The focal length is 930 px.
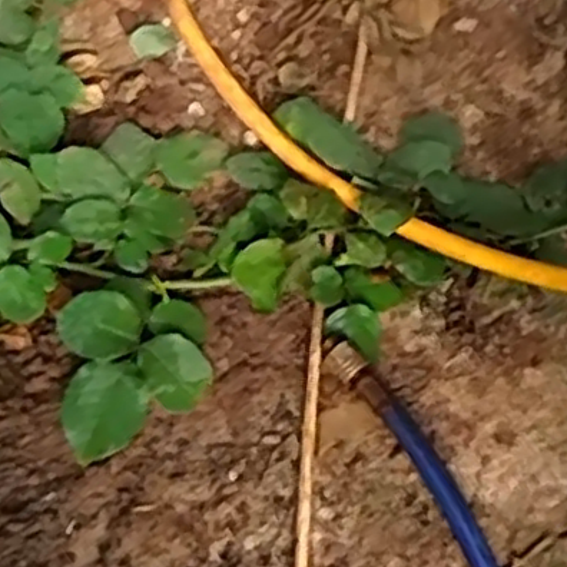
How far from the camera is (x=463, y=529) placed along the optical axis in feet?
1.683

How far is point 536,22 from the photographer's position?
0.683 m

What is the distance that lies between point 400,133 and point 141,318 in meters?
0.234

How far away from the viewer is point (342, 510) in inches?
20.45

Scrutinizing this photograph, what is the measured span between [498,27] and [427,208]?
0.165 metres

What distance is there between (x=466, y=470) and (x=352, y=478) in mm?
67

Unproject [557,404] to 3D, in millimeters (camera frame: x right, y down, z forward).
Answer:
(162, 72, 558)

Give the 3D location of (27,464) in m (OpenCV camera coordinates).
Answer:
(-0.137, 0.097, 0.488)

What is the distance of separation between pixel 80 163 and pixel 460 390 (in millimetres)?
272

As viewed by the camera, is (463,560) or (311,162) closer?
(463,560)

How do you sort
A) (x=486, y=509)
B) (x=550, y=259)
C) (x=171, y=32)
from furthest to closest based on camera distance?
(x=171, y=32) → (x=550, y=259) → (x=486, y=509)

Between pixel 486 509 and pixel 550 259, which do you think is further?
pixel 550 259

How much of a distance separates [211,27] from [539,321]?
309 millimetres

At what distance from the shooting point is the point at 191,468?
1.678 feet

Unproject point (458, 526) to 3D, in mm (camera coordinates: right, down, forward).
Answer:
(96, 134, 514)

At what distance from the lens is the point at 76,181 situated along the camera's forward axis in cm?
57.3

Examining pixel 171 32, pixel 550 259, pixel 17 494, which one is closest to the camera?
pixel 17 494

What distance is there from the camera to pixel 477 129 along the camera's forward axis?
2.133 feet

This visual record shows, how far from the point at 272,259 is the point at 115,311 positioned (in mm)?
103

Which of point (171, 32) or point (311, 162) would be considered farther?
point (171, 32)

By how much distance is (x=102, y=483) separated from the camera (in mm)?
496

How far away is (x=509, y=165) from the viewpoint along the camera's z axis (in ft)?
2.088

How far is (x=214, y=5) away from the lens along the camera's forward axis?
0.678 meters
